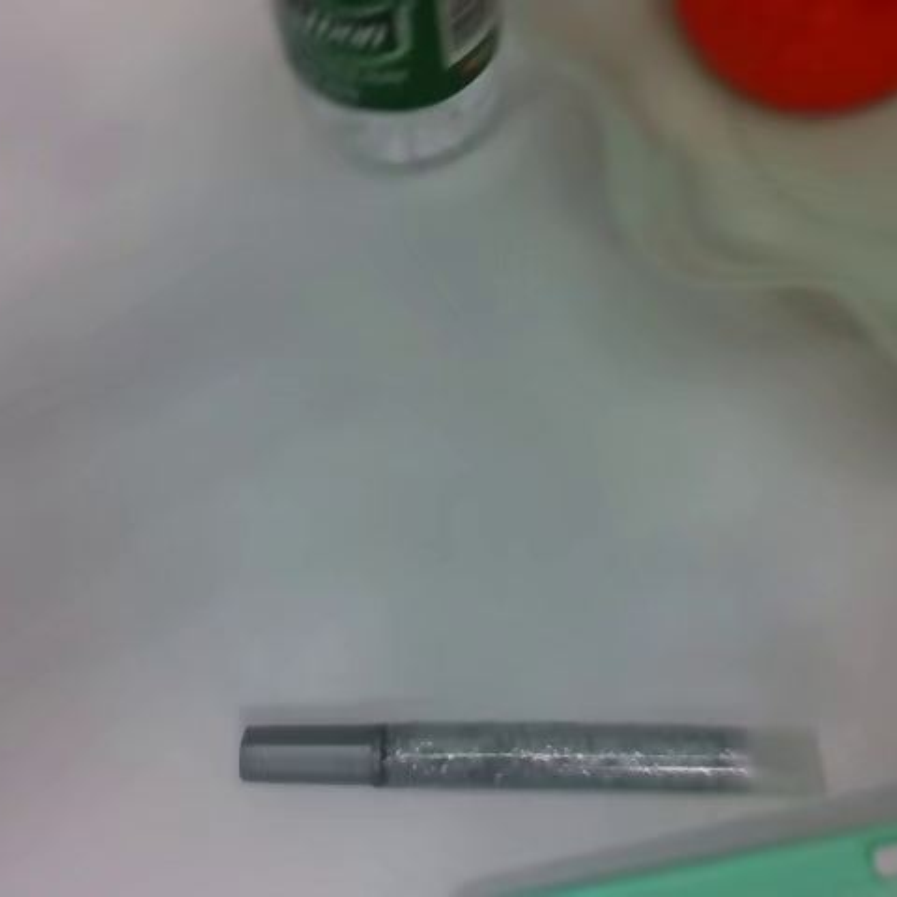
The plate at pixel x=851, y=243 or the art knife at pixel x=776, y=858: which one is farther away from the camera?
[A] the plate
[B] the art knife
A
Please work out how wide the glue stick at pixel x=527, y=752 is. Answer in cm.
1.5 cm
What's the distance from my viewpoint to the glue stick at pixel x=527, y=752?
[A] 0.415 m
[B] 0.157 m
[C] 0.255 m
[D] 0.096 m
C
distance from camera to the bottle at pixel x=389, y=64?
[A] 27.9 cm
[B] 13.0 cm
A
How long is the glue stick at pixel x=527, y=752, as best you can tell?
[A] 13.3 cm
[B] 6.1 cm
A
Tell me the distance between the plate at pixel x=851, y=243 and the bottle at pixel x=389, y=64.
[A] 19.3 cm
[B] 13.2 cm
B
